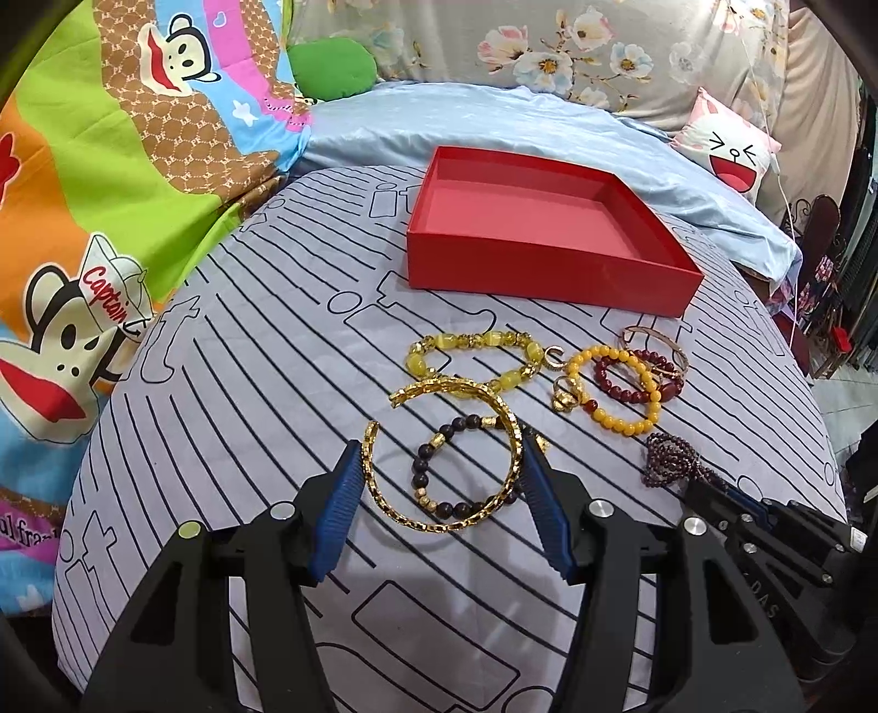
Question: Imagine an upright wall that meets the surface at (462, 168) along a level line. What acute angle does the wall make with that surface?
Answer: 6 deg

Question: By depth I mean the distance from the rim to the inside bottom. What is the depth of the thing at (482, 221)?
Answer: 5 centimeters

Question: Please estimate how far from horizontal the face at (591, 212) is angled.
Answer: 1 deg

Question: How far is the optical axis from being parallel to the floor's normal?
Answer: 39 deg

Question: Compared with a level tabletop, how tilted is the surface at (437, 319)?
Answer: 0 deg

